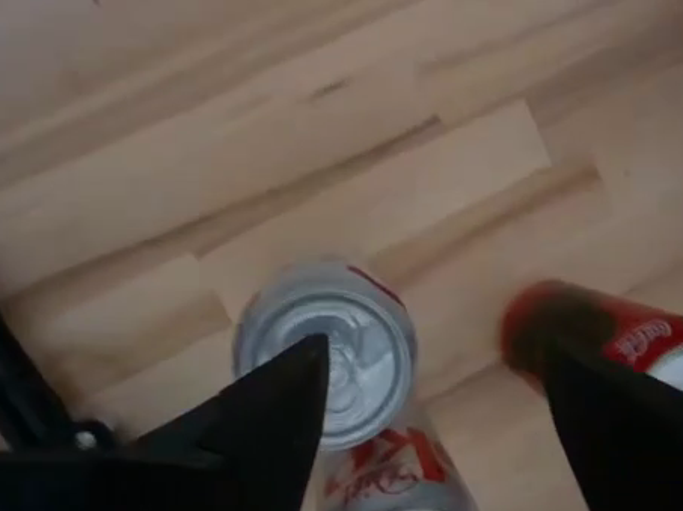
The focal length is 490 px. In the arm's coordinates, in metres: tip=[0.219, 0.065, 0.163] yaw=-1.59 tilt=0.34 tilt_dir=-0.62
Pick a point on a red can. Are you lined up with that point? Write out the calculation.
Red can: at (633, 345)
Going straight down, the gripper lands at: (395, 320)
Offset right in the image ~ 0.095 m
Offset up in the image ~ -0.014 m
Image right, in the arm's axes = (cos(yaw), sin(yaw)) = (cos(-1.59), sin(-1.59)) = (-0.019, -1.000)
Image up, in the arm's axes = (-sin(yaw), cos(yaw)) = (1.000, -0.019)
Move = offset right * image right + offset up * image up = 0.095 * (-0.019, -1.000) + (-0.014) * (1.000, -0.019) = (-0.016, -0.095) m
Target = tip + move = (0.219, 0.065) + (-0.016, -0.095) = (0.203, -0.030) m
Distance to move = sqrt((-0.016)**2 + (-0.095)**2) = 0.096 m
Lined up (within 0.02 m)? 0.096 >= 0.02, so no
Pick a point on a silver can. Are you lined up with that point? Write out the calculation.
Silver can: at (371, 354)
Going straight down, the gripper lands at: (395, 320)
Offset right in the image ~ -0.009 m
Offset up in the image ~ -0.010 m
Image right, in the arm's axes = (cos(yaw), sin(yaw)) = (cos(-1.59), sin(-1.59)) = (-0.019, -1.000)
Image up, in the arm's axes = (-sin(yaw), cos(yaw)) = (1.000, -0.019)
Move = offset right * image right + offset up * image up = -0.009 * (-0.019, -1.000) + (-0.010) * (1.000, -0.019) = (-0.010, 0.009) m
Target = tip + move = (0.219, 0.065) + (-0.010, 0.009) = (0.209, 0.074) m
Distance to move = sqrt((-0.010)**2 + 0.009**2) = 0.013 m
Lined up (within 0.02 m)? 0.013 < 0.02, so yes
